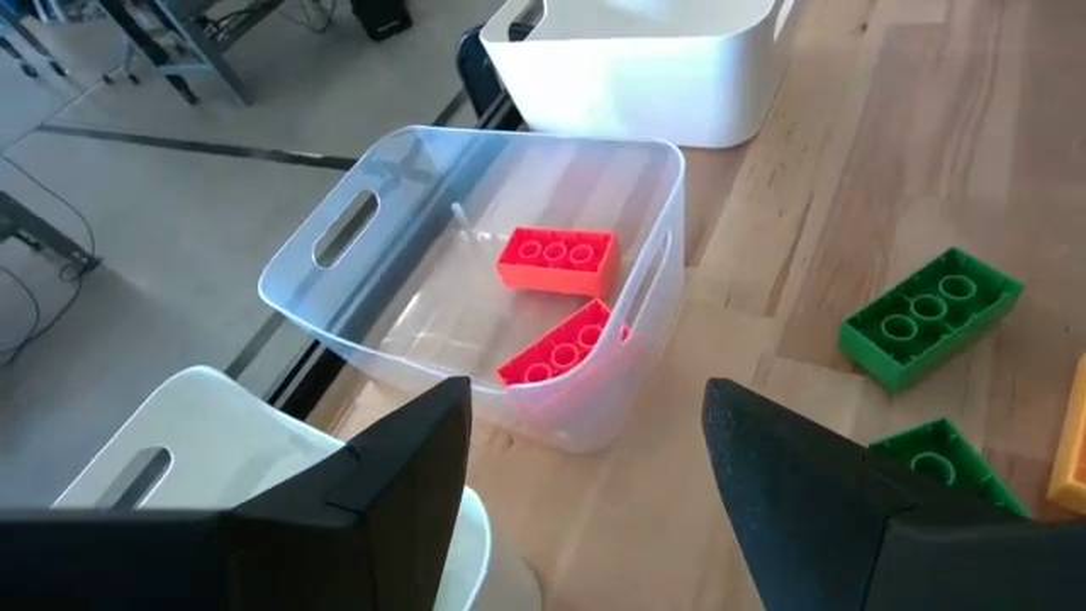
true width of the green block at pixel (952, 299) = 3.6 cm
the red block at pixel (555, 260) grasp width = 3.7 cm
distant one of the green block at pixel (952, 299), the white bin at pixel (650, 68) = the white bin
